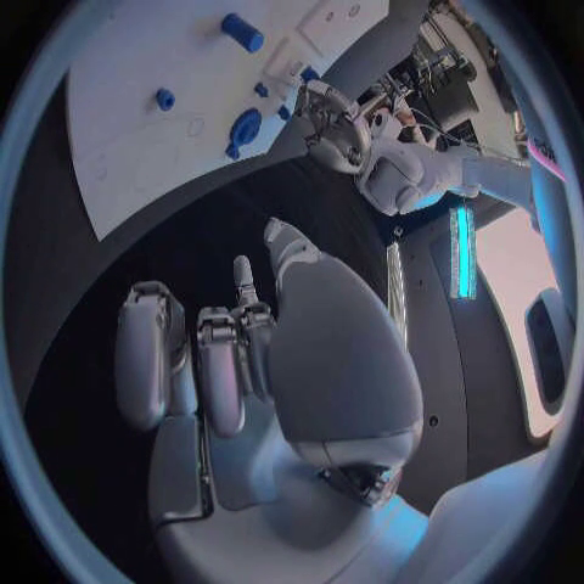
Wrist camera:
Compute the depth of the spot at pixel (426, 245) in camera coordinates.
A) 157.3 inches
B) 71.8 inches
B)
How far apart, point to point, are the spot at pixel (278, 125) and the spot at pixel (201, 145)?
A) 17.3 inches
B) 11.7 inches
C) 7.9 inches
C)
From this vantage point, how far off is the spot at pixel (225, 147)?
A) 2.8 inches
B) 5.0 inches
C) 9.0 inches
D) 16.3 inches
C)
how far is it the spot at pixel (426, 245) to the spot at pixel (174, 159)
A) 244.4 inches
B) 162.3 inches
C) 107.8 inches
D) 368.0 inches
C)
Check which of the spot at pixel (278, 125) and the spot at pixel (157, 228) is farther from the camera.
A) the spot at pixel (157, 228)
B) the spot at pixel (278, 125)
B)
